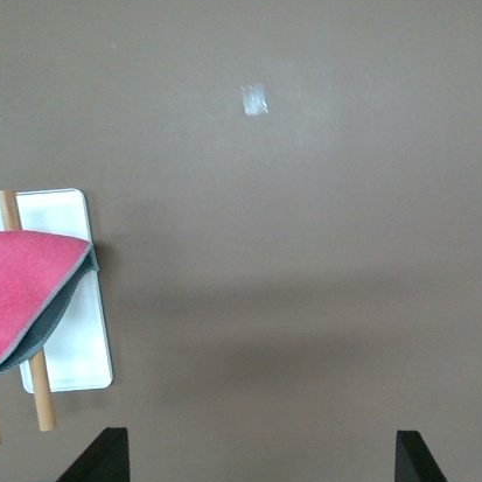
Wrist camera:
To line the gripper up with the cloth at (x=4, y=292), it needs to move 255 mm left.
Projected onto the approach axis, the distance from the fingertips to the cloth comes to 250 mm.
